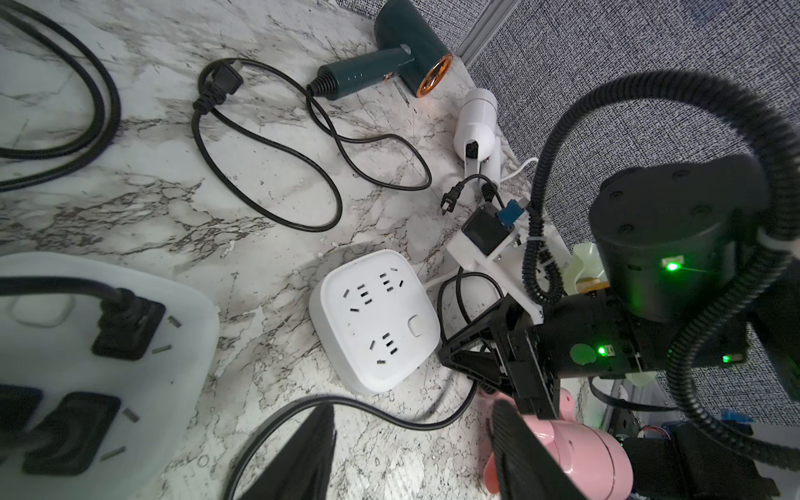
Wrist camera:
Suppose someone insists the black plug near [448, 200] is not closer to the camera than the white socket block near [373, 315]. Are they right or wrong? right
Which fits the blank to make this false, farther from or closer to: 'the white socket block near [373, 315] is ___ the camera than the black plug'? farther from
